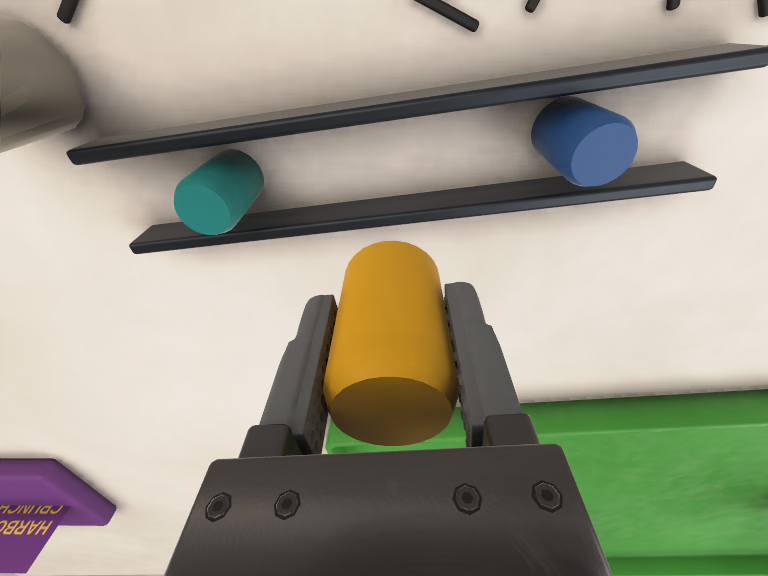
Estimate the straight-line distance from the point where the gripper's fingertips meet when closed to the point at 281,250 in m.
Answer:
0.202

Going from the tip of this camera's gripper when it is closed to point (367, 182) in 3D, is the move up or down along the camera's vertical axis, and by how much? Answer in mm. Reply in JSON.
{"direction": "up", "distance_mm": 88}

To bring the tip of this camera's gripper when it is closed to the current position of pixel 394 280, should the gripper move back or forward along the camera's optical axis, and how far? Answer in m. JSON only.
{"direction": "back", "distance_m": 0.018}

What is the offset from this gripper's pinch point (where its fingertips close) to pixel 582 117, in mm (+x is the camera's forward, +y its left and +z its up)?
(62, -108, 102)

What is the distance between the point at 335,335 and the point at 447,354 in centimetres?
3.4

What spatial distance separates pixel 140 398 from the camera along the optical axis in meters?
0.449

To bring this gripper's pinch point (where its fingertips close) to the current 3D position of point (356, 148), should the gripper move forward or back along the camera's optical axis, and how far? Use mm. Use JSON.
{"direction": "forward", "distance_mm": 120}

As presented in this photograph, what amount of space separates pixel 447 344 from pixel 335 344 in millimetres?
33

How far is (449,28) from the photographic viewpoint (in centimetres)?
20.7

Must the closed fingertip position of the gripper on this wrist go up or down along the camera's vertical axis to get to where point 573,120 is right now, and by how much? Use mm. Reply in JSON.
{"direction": "up", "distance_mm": 102}

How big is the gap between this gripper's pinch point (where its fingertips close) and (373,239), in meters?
0.173

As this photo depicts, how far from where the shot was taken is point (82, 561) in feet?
2.987

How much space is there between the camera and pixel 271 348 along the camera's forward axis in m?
0.384

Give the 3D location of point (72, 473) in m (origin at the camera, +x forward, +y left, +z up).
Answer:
(0.580, 0.525, -0.313)

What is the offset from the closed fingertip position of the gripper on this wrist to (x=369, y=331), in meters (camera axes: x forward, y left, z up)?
(-0.035, 0.007, -0.005)

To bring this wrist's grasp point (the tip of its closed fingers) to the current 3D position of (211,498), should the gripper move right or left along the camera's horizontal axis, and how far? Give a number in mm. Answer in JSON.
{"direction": "left", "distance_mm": 35}

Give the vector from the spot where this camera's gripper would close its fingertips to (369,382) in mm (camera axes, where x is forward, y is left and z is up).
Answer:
(-43, 6, -17)

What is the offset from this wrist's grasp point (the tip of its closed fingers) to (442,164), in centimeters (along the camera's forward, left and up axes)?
(12.6, -4.1, 9.8)

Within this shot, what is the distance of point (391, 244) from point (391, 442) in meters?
0.069

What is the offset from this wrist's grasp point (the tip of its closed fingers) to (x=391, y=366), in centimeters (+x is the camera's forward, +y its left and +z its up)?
(-4.3, 0.1, -1.3)
